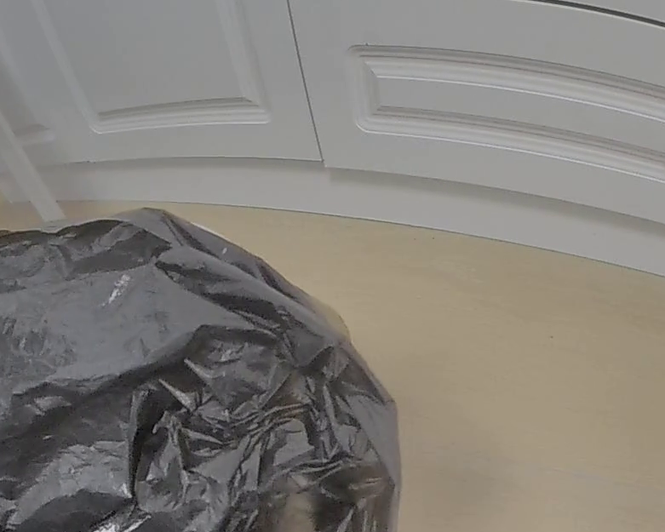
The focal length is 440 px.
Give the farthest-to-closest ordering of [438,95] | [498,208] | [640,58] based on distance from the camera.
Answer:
[498,208], [438,95], [640,58]

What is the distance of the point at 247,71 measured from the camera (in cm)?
47.5

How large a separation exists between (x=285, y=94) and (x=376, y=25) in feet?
0.414

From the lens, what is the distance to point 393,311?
1.489 feet

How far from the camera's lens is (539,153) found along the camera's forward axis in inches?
15.22

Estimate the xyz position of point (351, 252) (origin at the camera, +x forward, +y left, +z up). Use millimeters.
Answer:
(532, -21, 16)

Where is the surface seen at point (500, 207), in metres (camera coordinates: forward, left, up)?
(0.456, -0.171, 0.068)

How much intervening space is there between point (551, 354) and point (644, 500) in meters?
0.163

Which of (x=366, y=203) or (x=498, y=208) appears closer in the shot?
(x=498, y=208)

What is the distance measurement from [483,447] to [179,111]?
0.507m

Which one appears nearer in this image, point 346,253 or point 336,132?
point 336,132

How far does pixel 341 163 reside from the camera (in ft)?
1.658

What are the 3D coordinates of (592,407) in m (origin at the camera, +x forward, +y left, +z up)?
(0.324, -0.223, -0.116)

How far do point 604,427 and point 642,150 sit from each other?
252 millimetres

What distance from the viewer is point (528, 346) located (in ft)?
1.266

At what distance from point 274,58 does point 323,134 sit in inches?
3.56

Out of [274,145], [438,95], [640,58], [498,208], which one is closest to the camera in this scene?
[640,58]

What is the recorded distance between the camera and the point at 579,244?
43.7 cm

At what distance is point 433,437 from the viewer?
1.135ft

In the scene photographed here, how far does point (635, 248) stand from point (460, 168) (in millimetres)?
205

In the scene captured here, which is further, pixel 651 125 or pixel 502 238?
pixel 502 238

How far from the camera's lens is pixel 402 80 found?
40.7 cm

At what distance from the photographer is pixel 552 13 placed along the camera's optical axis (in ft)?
0.998
